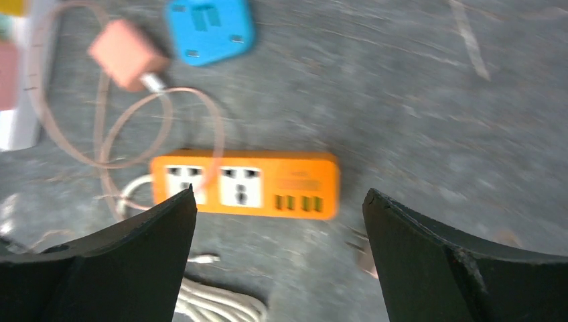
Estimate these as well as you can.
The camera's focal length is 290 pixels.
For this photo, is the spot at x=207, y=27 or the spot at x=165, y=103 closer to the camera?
The spot at x=207, y=27
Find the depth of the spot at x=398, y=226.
Approximately 10.4 cm
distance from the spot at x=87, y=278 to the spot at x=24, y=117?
Approximately 30.1 cm
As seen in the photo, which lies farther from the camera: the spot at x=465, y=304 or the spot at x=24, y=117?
The spot at x=24, y=117
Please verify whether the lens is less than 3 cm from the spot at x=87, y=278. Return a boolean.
False
